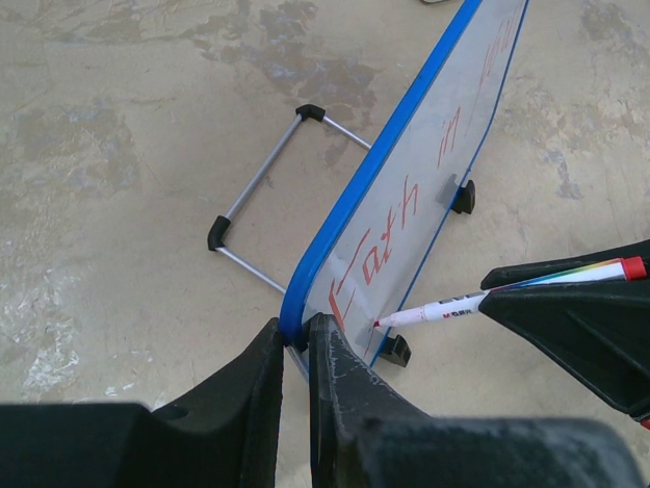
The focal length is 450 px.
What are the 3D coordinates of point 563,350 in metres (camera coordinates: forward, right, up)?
(0.203, 0.110, -0.049)

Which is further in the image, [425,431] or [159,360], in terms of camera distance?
[159,360]

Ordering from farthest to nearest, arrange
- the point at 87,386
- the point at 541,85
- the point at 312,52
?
the point at 541,85
the point at 312,52
the point at 87,386

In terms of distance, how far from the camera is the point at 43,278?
0.291 m

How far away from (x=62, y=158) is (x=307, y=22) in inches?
9.59

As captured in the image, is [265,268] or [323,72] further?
[323,72]

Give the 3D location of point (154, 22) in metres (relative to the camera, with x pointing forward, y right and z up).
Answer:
(0.372, -0.142, 0.184)

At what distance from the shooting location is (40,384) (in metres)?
0.273

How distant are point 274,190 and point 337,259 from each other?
226 millimetres

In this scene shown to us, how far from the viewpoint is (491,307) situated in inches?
8.14

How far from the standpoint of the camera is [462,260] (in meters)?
0.382

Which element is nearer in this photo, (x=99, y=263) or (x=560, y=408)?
(x=99, y=263)

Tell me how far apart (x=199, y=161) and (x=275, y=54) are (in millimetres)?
126

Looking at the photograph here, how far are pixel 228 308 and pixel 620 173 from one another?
42.7cm

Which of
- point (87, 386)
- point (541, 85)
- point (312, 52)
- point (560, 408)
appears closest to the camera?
point (87, 386)

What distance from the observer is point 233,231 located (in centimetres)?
33.6

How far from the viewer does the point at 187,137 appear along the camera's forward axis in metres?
0.349

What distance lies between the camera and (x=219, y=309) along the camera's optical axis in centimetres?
31.5

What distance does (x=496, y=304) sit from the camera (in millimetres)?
205

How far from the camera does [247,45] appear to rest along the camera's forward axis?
15.35 inches

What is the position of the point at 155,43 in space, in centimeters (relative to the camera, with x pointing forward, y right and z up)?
(36.7, -13.9, 16.4)

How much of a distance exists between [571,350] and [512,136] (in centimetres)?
29.5

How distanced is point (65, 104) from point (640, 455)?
21.35 inches
